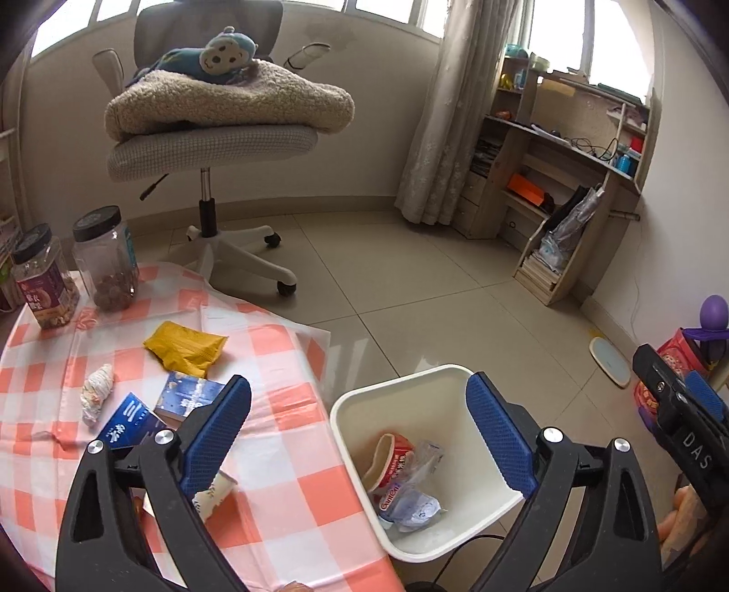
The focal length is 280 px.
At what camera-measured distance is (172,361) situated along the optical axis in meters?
0.296

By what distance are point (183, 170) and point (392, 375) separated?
65.8cm

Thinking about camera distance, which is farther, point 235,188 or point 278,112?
point 235,188

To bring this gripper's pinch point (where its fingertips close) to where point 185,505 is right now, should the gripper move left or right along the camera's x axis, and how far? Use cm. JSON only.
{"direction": "left", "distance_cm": 3.9}

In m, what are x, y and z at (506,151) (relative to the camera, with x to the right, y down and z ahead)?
(0.776, -0.787, 1.174)

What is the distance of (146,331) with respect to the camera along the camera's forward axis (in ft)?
1.084

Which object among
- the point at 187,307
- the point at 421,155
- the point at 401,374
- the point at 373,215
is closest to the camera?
the point at 187,307

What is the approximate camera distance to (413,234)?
1.377 m

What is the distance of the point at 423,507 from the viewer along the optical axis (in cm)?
36.6

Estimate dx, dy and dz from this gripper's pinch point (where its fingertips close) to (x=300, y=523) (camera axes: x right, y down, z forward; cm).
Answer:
(-5.5, 17.4, 6.9)

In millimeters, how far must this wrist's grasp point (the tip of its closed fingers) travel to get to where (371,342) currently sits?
641

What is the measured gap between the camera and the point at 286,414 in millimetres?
293

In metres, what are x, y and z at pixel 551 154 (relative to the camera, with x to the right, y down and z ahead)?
(1.060, -0.811, 1.119)

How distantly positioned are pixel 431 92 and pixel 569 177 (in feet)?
2.698

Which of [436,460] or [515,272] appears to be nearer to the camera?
[436,460]

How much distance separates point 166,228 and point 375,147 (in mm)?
1106

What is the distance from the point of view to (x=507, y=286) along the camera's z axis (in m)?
1.152

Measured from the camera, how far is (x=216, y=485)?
7.15 inches

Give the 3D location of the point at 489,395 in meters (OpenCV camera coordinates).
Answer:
(0.048, 0.034, 0.091)

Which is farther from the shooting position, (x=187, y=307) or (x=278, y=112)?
(x=278, y=112)

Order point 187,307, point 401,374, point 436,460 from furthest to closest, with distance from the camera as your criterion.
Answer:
point 401,374, point 436,460, point 187,307

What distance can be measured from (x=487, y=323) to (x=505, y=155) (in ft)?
3.098

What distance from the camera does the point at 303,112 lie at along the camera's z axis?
18.79 inches

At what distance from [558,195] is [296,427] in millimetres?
1614

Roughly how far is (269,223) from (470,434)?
1173 mm

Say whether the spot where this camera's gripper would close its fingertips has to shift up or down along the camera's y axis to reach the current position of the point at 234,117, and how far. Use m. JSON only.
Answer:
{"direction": "up", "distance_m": 0.381}

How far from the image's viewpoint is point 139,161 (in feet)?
1.052
